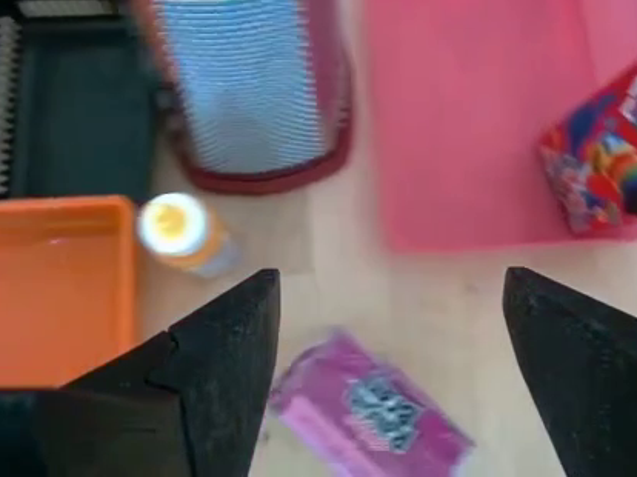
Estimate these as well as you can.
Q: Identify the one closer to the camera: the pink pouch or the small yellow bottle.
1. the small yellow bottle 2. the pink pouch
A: 2.
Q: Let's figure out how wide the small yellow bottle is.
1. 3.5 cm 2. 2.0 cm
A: 1.
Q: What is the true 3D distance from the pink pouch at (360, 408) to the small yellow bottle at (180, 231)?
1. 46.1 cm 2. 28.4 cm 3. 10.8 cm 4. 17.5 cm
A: 3.
